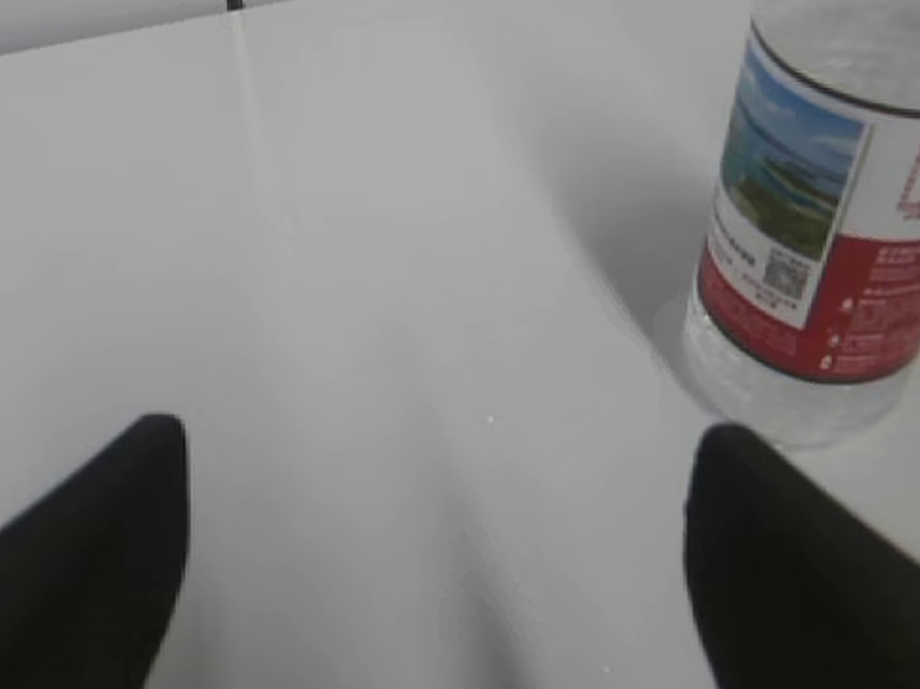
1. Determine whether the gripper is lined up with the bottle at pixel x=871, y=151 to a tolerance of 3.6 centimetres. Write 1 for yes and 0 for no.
0
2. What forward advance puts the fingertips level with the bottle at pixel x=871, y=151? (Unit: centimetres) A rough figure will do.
9 centimetres
